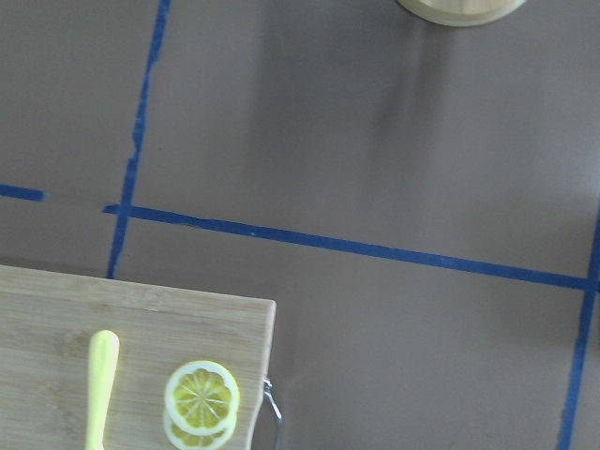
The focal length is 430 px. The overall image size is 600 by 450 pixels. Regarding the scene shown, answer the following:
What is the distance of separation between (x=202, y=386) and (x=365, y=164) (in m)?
0.223

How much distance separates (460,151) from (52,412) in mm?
399

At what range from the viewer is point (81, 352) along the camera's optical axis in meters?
0.351

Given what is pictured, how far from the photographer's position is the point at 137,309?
0.351 m

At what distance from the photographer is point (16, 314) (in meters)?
0.355

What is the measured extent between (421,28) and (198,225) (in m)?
0.250

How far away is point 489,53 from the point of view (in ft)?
1.184

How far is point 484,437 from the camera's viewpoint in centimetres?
35.9

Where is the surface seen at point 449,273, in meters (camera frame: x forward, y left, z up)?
(0.361, -0.123, -0.041)

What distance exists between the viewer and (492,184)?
36.0 centimetres

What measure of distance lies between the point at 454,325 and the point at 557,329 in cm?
8.4

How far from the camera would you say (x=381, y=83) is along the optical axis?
0.364 meters

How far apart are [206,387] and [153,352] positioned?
0.051 metres

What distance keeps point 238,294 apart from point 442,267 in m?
0.172

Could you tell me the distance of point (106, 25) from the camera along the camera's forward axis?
1.221 feet

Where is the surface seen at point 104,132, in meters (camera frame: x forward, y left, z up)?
(0.372, 0.169, 0.078)

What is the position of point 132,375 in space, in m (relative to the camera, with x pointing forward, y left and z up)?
(0.345, 0.134, -0.121)

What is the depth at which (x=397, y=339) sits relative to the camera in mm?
362
